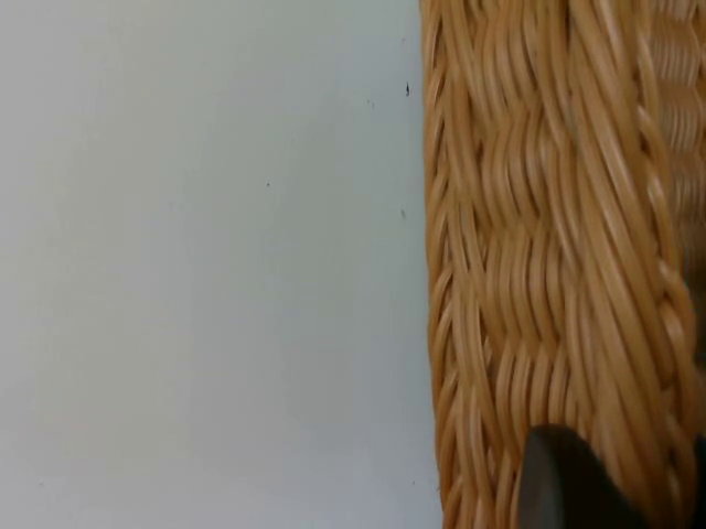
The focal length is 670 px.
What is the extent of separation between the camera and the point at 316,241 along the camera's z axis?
27.8 centimetres

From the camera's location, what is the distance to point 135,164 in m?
0.246

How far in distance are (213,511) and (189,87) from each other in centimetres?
15.8

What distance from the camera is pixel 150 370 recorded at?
24.0cm

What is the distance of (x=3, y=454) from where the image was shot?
213mm

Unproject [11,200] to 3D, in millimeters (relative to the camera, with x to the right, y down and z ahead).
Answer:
(-112, -25, 222)

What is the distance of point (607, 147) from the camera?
10.6 cm

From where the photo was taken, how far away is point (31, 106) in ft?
0.752

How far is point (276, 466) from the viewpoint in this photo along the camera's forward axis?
257 mm

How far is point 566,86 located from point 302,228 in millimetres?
171

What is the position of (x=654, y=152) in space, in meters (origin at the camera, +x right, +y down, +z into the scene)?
(0.047, -0.019, 0.107)

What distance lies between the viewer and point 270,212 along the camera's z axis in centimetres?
27.0

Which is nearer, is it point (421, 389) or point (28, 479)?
point (28, 479)

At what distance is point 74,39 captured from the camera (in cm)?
23.9

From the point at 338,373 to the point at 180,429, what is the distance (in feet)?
0.214

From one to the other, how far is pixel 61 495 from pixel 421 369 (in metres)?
0.147

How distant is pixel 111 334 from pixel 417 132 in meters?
0.167

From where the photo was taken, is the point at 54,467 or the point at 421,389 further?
the point at 421,389

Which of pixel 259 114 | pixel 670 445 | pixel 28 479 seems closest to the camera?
pixel 670 445

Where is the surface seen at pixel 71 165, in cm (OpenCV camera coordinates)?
(-9.8, -3.8, 23.4)

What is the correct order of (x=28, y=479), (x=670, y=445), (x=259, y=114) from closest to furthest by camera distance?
(x=670, y=445)
(x=28, y=479)
(x=259, y=114)

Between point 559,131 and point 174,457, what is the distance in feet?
0.600

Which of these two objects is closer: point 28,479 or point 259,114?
point 28,479
